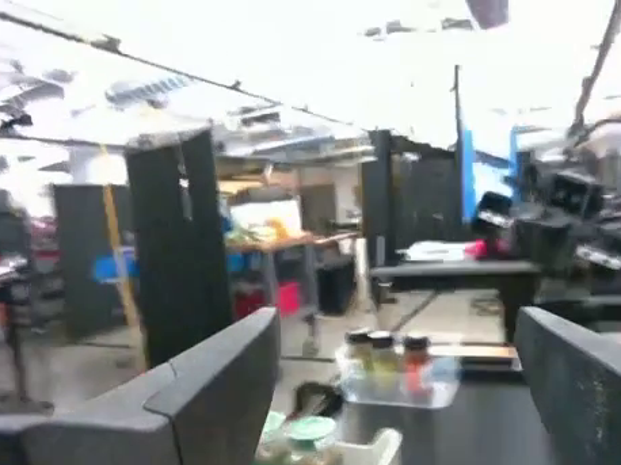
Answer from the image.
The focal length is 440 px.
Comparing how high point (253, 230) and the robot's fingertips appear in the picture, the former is higher.
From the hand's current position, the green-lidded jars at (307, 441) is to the left.
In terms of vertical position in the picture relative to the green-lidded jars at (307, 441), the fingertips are further up.
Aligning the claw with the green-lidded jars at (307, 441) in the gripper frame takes 61 mm to the left and 257 mm down.
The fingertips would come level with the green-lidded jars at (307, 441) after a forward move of 229 mm.
